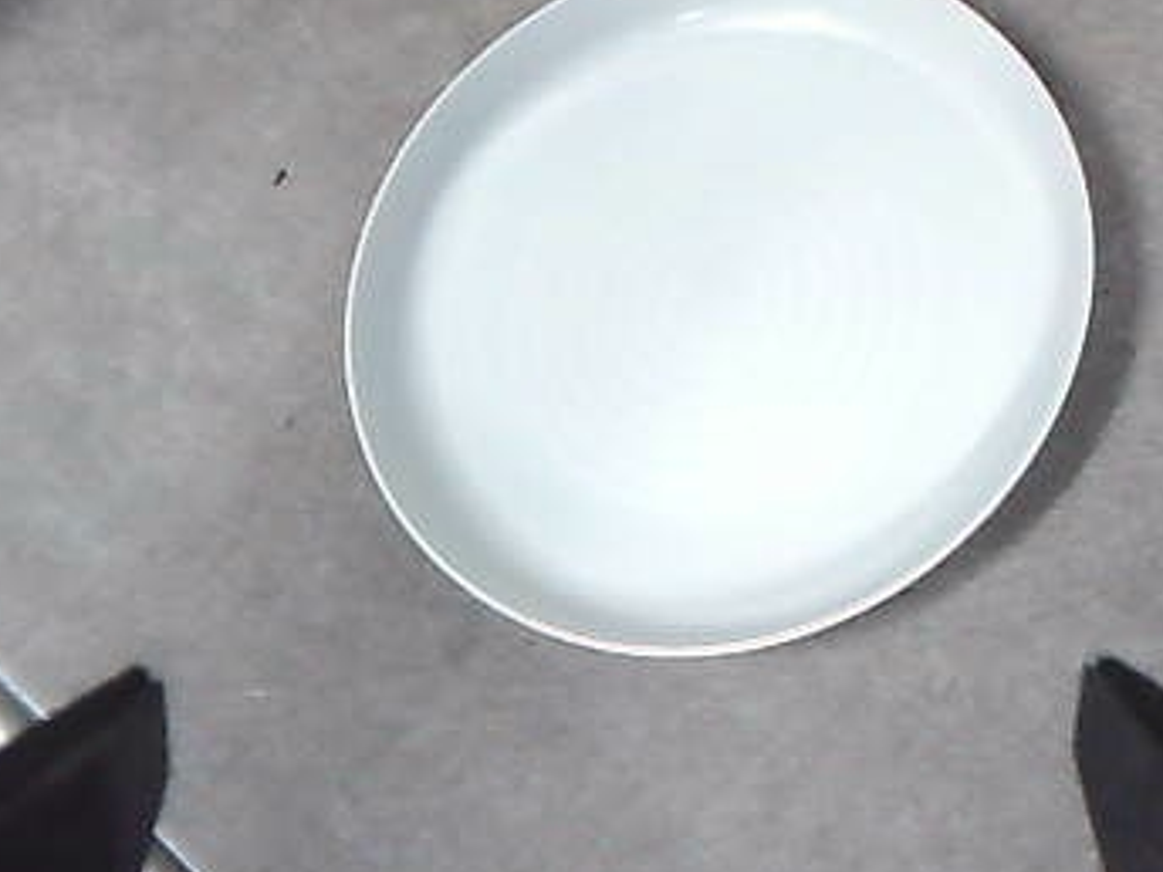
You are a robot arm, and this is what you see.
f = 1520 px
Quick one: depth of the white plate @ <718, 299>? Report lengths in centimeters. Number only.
38.0
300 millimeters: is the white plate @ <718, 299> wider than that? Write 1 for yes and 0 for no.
0
